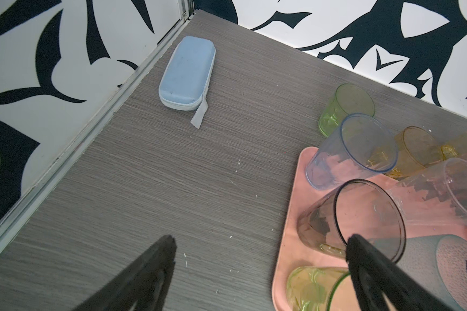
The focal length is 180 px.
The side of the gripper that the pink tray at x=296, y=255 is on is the right.
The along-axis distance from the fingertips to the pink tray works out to 121 millimeters.
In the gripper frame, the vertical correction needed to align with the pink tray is 195 millimeters down.
